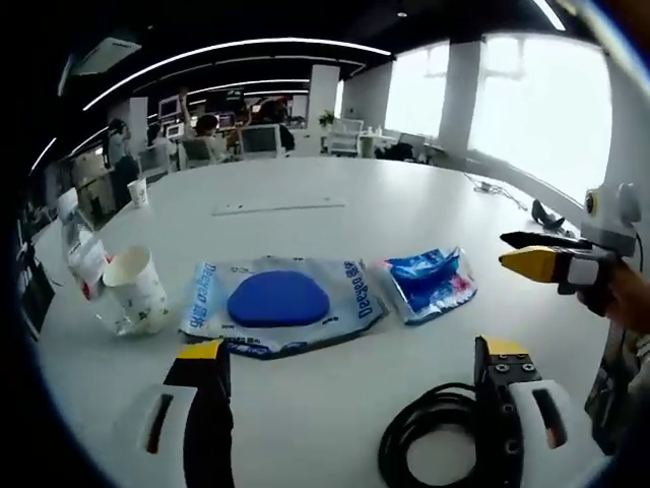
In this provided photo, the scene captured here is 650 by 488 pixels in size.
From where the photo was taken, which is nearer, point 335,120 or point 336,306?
point 336,306

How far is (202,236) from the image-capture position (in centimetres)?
32.4

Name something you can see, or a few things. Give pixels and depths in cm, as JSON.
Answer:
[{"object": "table", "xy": [406, 208], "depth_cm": 49.5}]

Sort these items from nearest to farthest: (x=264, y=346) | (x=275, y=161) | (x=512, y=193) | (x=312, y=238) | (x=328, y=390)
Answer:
(x=328, y=390) < (x=264, y=346) < (x=312, y=238) < (x=275, y=161) < (x=512, y=193)

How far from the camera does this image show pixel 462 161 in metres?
1.91

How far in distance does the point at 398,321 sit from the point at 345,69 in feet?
20.79

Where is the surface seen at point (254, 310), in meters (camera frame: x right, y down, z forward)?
(-0.092, 0.061, 0.199)

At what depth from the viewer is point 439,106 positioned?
2.47m

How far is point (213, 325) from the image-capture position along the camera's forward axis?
177 mm

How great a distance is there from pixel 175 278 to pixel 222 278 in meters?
0.09

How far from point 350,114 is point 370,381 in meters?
6.08

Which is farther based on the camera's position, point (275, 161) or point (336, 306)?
point (275, 161)

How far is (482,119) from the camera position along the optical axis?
1.81m

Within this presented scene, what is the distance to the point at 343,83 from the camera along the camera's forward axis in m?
4.93

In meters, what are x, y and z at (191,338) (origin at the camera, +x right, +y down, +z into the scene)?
(-0.160, 0.091, 0.168)

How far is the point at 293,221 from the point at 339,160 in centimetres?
62.6

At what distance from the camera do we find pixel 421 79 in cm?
260.3

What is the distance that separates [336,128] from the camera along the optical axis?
281.3cm
